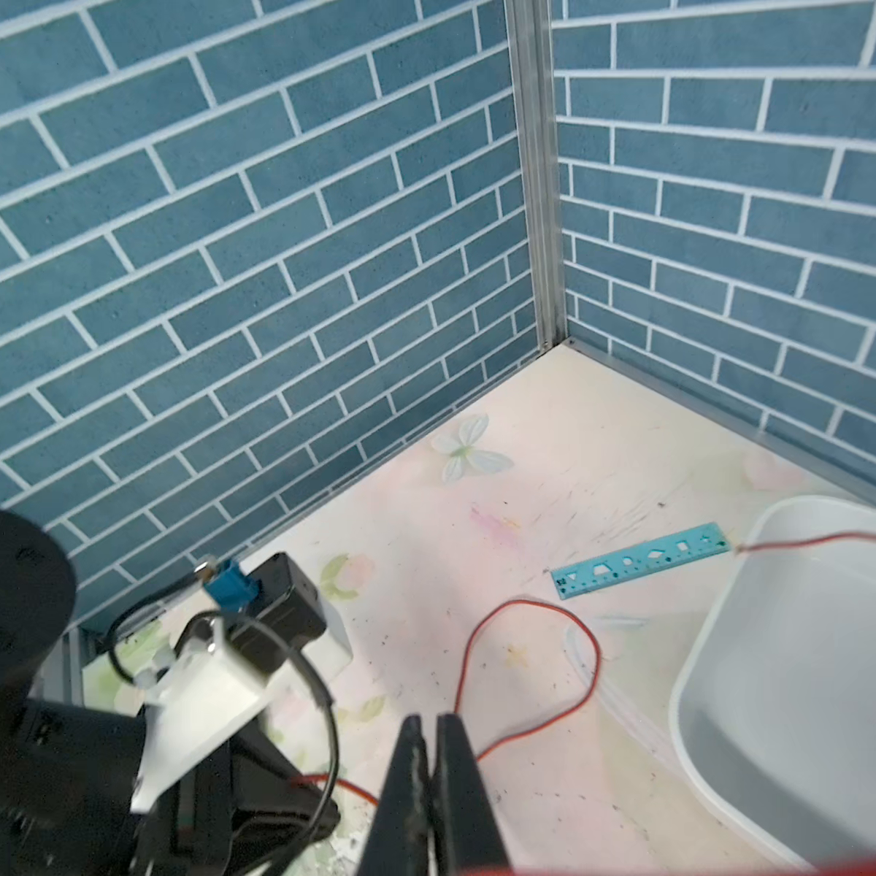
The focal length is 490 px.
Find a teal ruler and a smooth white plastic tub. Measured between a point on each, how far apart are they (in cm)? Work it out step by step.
Teal ruler: at (669, 552), depth ≈ 46.2 cm
Smooth white plastic tub: at (849, 740), depth ≈ 33.6 cm
Difference across the image ≈ 11.6 cm
Depth difference = 46.2 − 33.6 = 12.6 cm
Distance = √(difference across the image² + depth difference²) = √(11.6² + 12.6²) = 17.1 cm
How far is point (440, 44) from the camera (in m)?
0.497
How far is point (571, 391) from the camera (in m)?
0.641
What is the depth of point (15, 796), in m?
0.163
